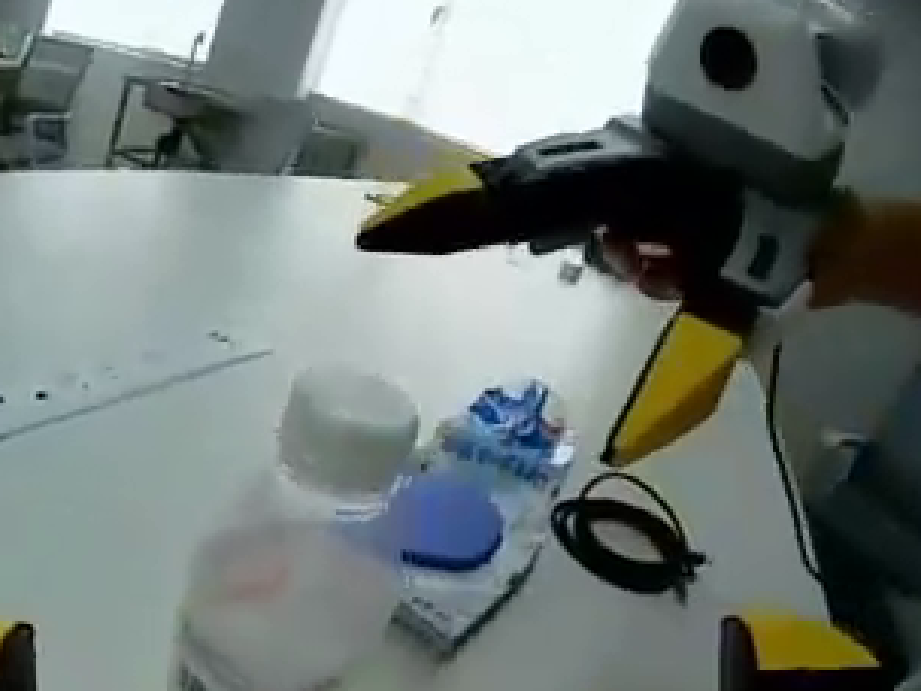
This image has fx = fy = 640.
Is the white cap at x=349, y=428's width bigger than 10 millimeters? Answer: yep
